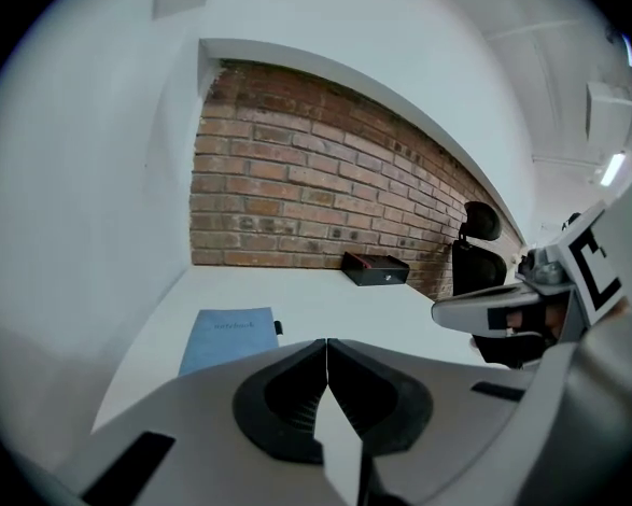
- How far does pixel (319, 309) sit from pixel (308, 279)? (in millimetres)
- Somewhere around 164 mm.
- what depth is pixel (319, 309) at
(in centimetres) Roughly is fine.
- Somewhere near 38 cm.
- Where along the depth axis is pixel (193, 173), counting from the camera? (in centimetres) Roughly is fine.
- 41 cm or so.
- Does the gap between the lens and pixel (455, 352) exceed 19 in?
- No.
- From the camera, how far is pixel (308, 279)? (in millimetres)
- Pixel (308, 279) sits about 531 mm away.
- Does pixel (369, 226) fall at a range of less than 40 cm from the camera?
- No.
